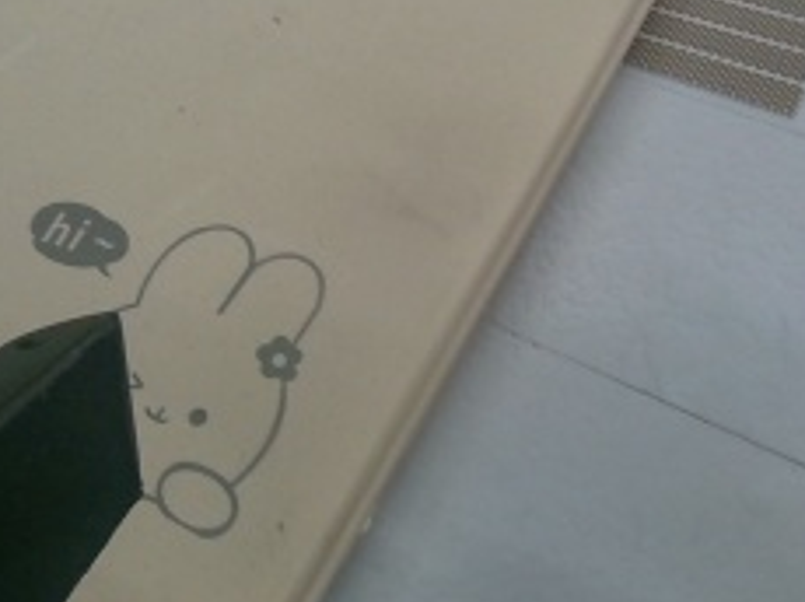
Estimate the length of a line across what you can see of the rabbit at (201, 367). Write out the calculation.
Actual size ≈ 7.0 cm
Endpoints: (147, 499), (254, 244)
Size in the image = √((254 − 147)² + (499 − 244)²) = 277 px
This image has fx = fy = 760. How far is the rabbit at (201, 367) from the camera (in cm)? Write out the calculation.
Depth = focal length × actual size ÷ size in the image = 760 × 7.0 ÷ 277 = 19.2 cm
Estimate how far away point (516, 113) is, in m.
0.222
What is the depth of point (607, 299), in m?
0.195
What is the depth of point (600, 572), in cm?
16.5
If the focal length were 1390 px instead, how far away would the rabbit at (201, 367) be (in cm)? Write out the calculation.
Depth = focal length × actual size ÷ size in the image = 1390 × 7.0 ÷ 277 = 35.1 cm
